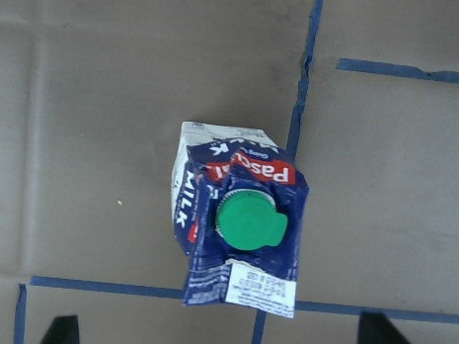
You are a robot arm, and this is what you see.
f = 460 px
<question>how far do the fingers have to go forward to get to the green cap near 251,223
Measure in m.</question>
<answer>0.080</answer>
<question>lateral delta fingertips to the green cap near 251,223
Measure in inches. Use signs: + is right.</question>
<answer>0.9</answer>
